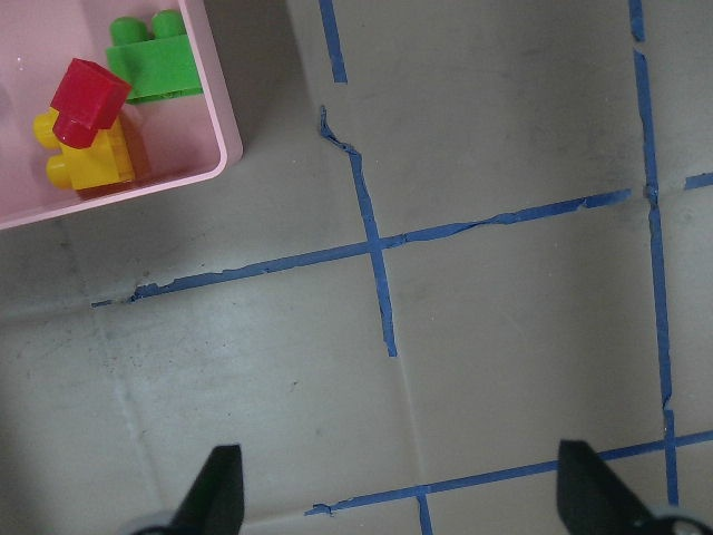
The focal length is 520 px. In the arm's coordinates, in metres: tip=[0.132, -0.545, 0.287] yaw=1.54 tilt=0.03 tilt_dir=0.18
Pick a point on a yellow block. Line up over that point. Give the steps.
Yellow block: at (103, 164)
Where the gripper would land: (370, 285)
Offset right in the image ≈ -0.202 m
Offset up in the image ≈ 0.106 m
Image right, in the arm's axes = (cos(yaw), sin(yaw)) = (cos(1.54), sin(1.54)) = (0.031, 1.000)
Image up, in the arm's axes = (-sin(yaw), cos(yaw)) = (-1.000, 0.031)
Move = offset right × image right + offset up × image up = -0.202 × (0.031, 1.000) + 0.106 × (-1.000, 0.031) = (-0.112, -0.199) m
Goal = tip + move = (0.132, -0.545) + (-0.112, -0.199) = (0.020, -0.744) m
Length of the move = √((-0.112)² + (-0.199)²) = 0.228 m
Lined up before the move (within 0.02 m)? 0.228 ≥ 0.02, so no
